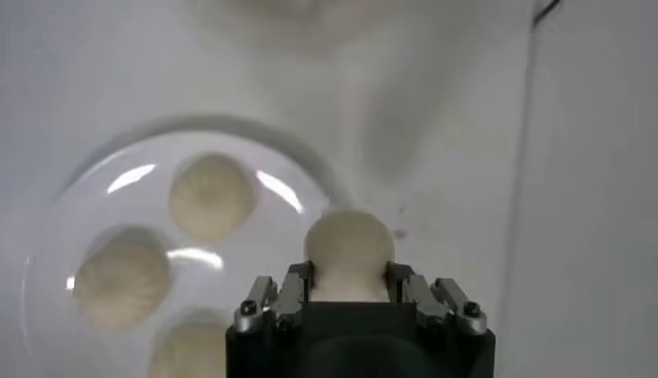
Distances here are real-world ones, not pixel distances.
Operator: Between pixel column 594, row 125 and pixel column 468, row 54, what's the distance?
Robot: 23.6 cm.
Operator: Which is closer: pixel column 51, row 239, pixel column 522, row 340?
Robot: Pixel column 51, row 239.
Operator: Of the two, pixel column 594, row 125 and pixel column 46, row 79, which is closest to the camera?
Robot: Pixel column 46, row 79.
Operator: What is the depth value of pixel column 468, row 54?
Robot: 47.2 cm.
Operator: Is pixel column 627, row 308 located more distant from the camera compared to pixel column 211, row 275? True or false?
Robot: True.
